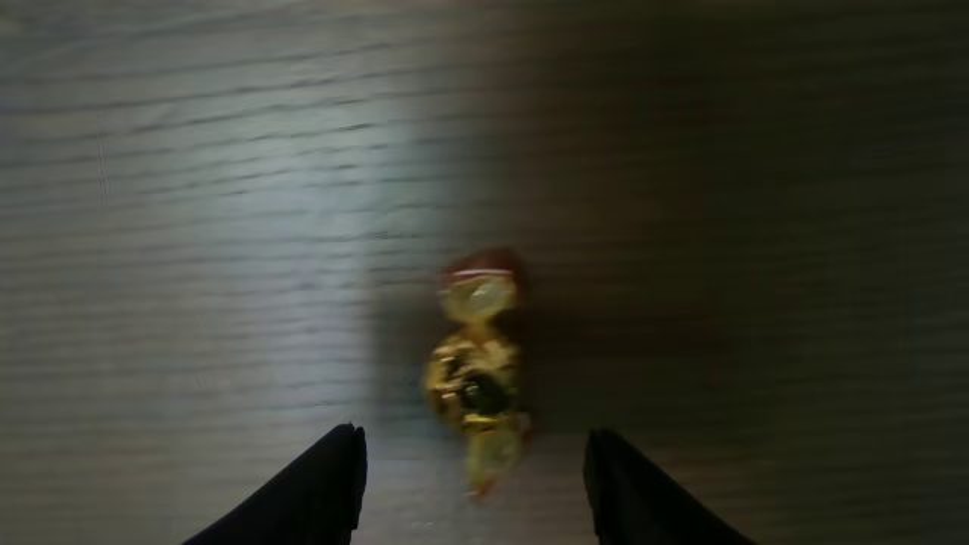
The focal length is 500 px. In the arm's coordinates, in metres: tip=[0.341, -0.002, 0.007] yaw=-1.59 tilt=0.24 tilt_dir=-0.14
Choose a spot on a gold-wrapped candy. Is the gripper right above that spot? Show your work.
Gold-wrapped candy: pixel (477, 380)
Going straight down, the gripper lands at: (482, 416)
Gap right in the picture ≈ -0.001 m
Gap up in the picture ≈ 0.008 m
Picture right, in the arm's axes = (cos(yaw), sin(yaw)) = (cos(-1.59), sin(-1.59)) = (-0.019, -1.000)
Picture up, in the arm's axes = (-sin(yaw), cos(yaw)) = (1.000, -0.019)
Move = gap right × picture right + gap up × picture up = -0.001 × (-0.019, -1.000) + 0.008 × (1.000, -0.019) = (0.008, 0.001) m
Target = tip + move = (0.341, -0.002) + (0.008, 0.001) = (0.349, -0.001) m
Distance to move = √(0.008² + 0.001²) = 0.008 m
Lined up (within 0.02 m)? 0.008 < 0.02, so yes
